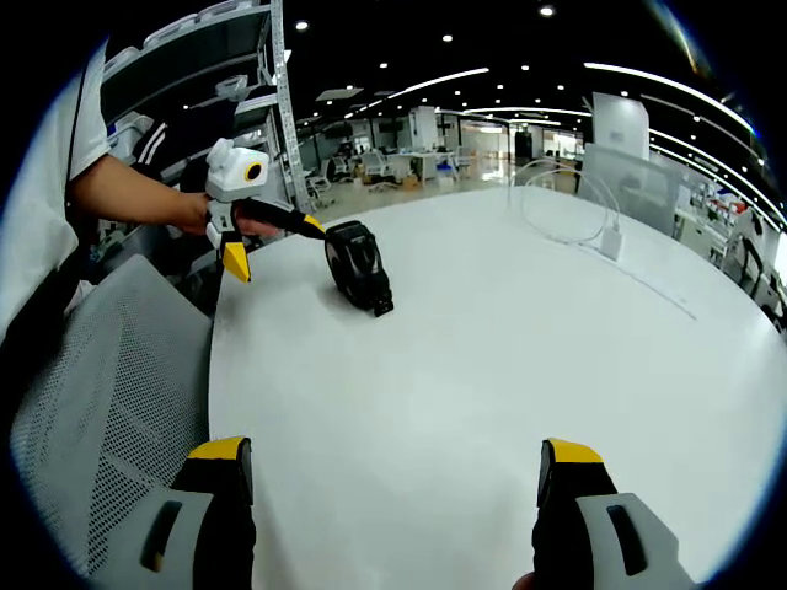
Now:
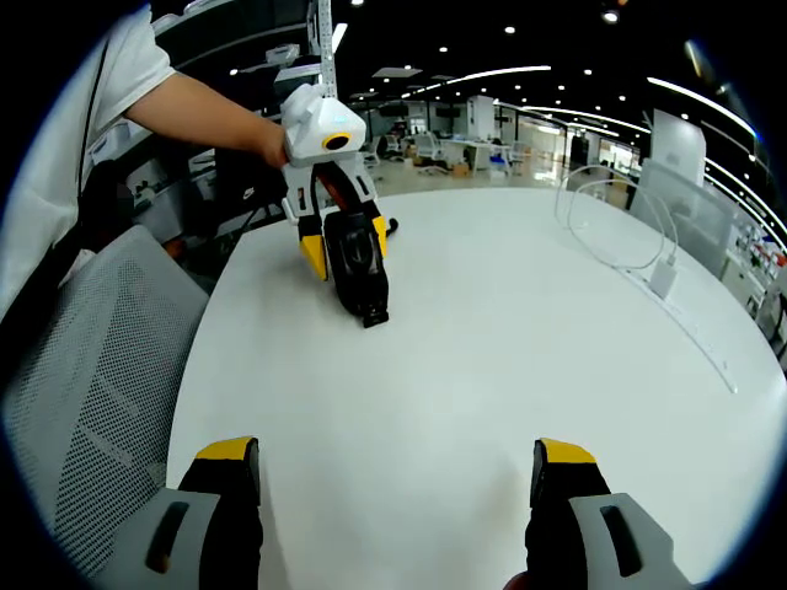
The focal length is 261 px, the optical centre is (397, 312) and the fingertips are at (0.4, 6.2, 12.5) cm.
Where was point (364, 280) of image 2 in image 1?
[369, 278]
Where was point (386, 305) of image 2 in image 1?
[390, 295]
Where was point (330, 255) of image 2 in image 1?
[336, 260]
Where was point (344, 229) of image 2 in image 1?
[349, 236]
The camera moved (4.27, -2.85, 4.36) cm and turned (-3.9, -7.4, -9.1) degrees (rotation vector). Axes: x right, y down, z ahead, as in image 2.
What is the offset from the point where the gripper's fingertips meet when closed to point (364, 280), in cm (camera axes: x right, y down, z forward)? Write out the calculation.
Match in image 1: (369, 278)
Lens distortion: small
Without the rotation = (369, 278) rotated by (3.9, 7.4, 9.1) degrees = (410, 259)
Parallax in x = 410 − 364 = 46 px
Pixels from centre = 410 − 397 = 13 px
Depth = (focal length × move right − pixels from centre × move ahead) ÷ parallax = (261 × 4.27 − 13 × 4.36) ÷ 46 = (1114.47 − 56.68) ÷ 46 = 1057.79 ÷ 46 = 23.0 cm
Right of the camera = (x − centre x) × depth ÷ focal length = (364 − 397) × 23.0 ÷ 261 = -2.9 cm
Down from the camera = (y − centre y) × depth ÷ focal length = (280 − 312) × 23.0 ÷ 261 = -2.8 cm
Offset = (right, down, depth) − fingertips = (-2.9, -2.8, 23.0) − (0.4, 6.2, 12.5) = (-3.3, -9.0, 10.5) cm
Is that point where the fingertips would close? no
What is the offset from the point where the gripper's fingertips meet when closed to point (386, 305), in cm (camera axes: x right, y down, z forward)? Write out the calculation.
Match in image 1: (390, 295)
Lens distortion: small
Without the rotation = (390, 295) rotated by (3.9, 7.4, 9.1) degrees = (428, 279)
Parallax in x = 428 − 386 = 42 px
Pixels from centre = 428 − 397 = 31 px
Depth = (focal length × move right − pixels from centre × move ahead) ÷ parallax = (261 × 4.27 − 31 × 4.36) ÷ 42 = (1114.47 − 135.16) ÷ 42 = 979.31 ÷ 42 = 23.3 cm
Right of the camera = (x − centre x) × depth ÷ focal length = (386 − 397) × 23.3 ÷ 261 = -1.0 cm
Down from the camera = (y − centre y) × depth ÷ focal length = (305 − 312) × 23.3 ÷ 261 = -0.6 cm
Offset = (right, down, depth) − fingertips = (-1.0, -0.6, 23.3) − (0.4, 6.2, 12.5) = (-1.4, -6.8, 10.8) cm
Is that point where the fingertips would close? no
